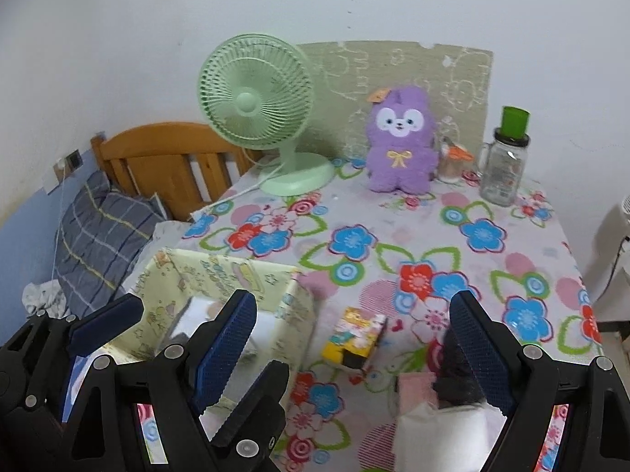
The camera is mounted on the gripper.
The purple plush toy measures 5 inches across.
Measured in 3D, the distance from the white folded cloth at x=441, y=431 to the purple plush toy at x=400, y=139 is 19 inches.
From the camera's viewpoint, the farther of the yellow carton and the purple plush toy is the purple plush toy.
